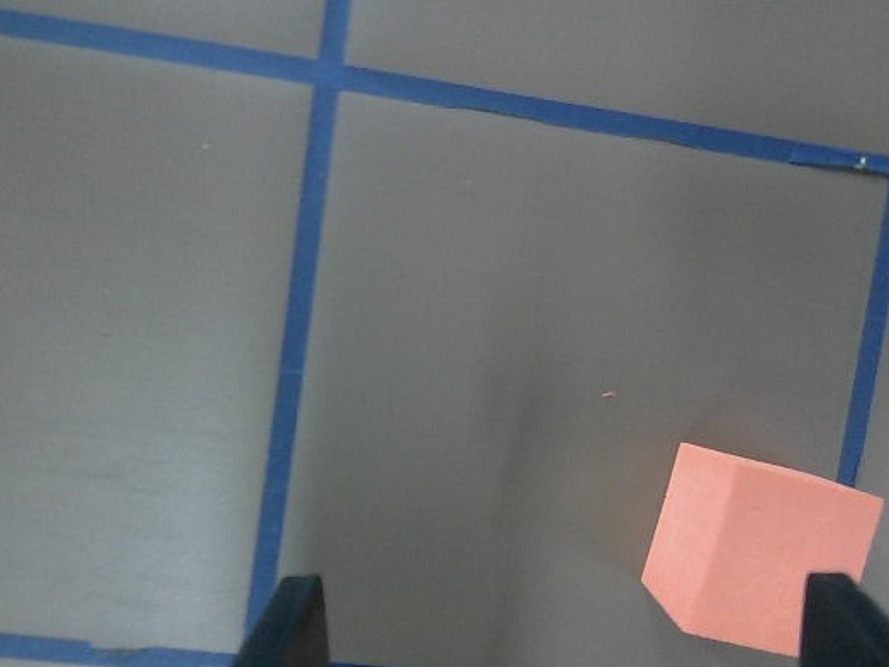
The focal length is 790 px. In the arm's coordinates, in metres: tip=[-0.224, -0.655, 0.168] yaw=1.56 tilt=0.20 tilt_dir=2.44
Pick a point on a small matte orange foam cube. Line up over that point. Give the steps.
Small matte orange foam cube: at (749, 526)
Going straight down, the gripper lands at: (488, 475)
Gap right in the picture ≈ 0.087 m
Gap up in the picture ≈ -0.012 m
Picture right, in the arm's axes = (cos(yaw), sin(yaw)) = (cos(1.56), sin(1.56)) = (0.011, 1.000)
Picture up, in the arm's axes = (-sin(yaw), cos(yaw)) = (-1.000, 0.011)
Move = gap right · picture right + gap up · picture up = 0.087 · (0.011, 1.000) + (-0.012) · (-1.000, 0.011) = (0.013, 0.087) m
Goal = tip + move = (-0.224, -0.655) + (0.013, 0.087) = (-0.211, -0.568) m
Length of the move = √(0.013² + 0.087²) = 0.088 m
Lined up before moving (within 0.02 m)? 0.088 ≥ 0.02, so no
